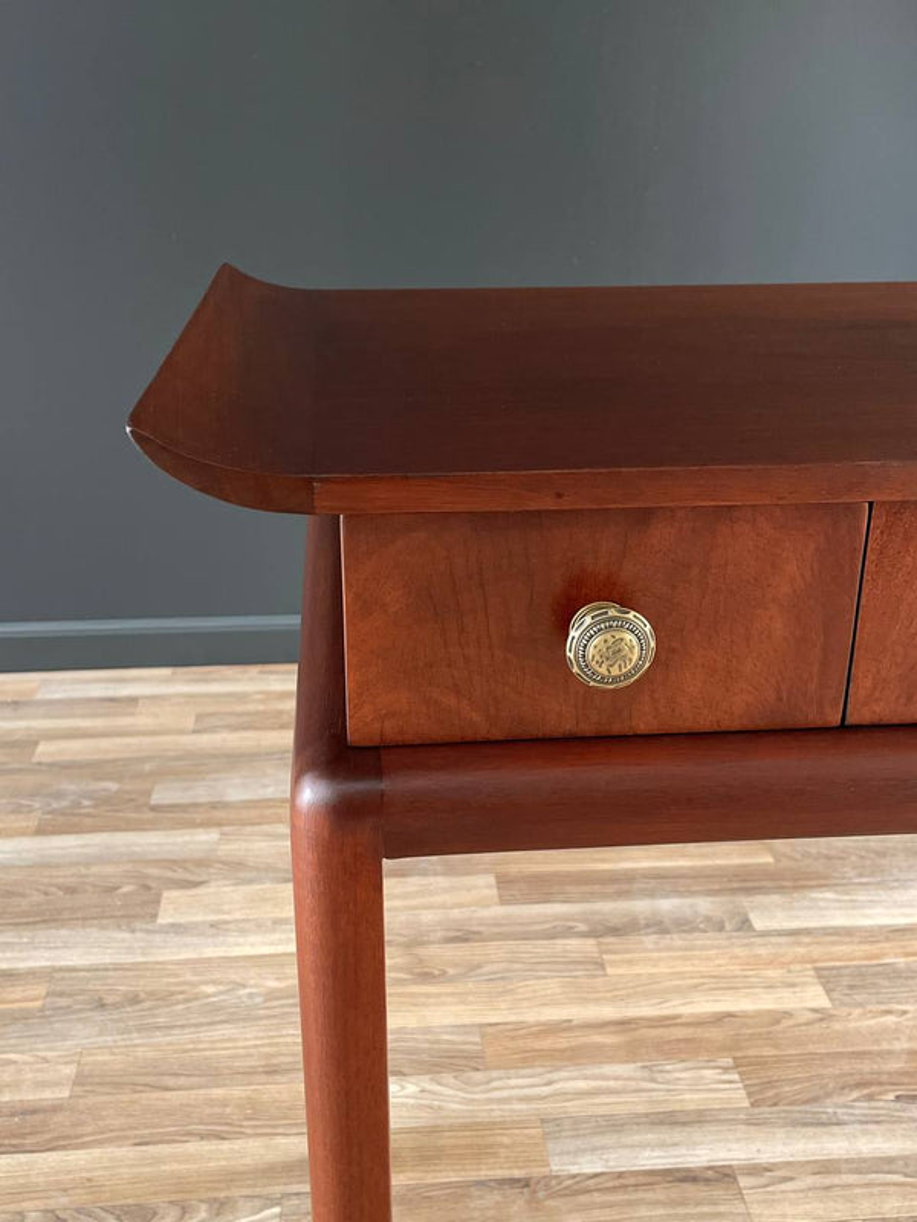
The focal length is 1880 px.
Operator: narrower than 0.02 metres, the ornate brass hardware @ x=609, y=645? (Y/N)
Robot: N.
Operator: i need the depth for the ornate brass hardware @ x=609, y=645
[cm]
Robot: ~87.3 centimetres.
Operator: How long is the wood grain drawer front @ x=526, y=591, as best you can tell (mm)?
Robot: ~237 millimetres.
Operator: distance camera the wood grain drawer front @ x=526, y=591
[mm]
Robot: ~877 millimetres.
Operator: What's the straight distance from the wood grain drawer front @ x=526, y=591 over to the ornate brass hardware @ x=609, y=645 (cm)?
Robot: ~4.6 centimetres.
